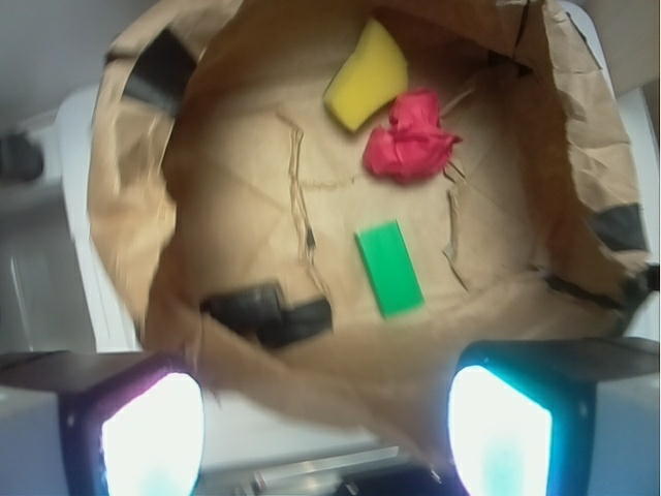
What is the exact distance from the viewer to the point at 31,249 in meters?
0.294

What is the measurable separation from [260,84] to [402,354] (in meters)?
0.210

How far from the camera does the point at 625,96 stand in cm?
23.6

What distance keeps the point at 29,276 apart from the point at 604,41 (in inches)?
20.46

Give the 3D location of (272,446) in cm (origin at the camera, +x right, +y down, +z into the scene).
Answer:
(-3.1, 14.5, 24.9)

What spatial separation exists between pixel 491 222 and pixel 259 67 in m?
0.195

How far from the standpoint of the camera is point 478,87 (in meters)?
0.232

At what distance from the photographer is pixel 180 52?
6.01 inches

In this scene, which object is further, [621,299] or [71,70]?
[71,70]

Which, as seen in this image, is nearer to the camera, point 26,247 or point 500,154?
point 500,154

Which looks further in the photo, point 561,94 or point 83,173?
point 83,173

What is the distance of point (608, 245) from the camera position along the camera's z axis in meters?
0.134

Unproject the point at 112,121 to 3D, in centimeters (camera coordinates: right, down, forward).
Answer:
(-8.5, -5.5, 13.8)

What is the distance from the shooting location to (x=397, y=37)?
0.226 metres

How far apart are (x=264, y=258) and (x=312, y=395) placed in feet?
0.423

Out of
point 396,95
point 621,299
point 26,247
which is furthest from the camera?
point 26,247

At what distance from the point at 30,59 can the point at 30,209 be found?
0.128m

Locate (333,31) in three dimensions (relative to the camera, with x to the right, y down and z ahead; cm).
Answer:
(1.3, -15.0, 22.3)

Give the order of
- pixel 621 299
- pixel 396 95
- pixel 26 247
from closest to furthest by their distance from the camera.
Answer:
1. pixel 621 299
2. pixel 396 95
3. pixel 26 247

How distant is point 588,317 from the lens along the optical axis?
162 mm

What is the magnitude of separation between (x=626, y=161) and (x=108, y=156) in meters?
0.221

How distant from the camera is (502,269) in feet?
0.778

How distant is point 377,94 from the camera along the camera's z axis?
21.5 cm
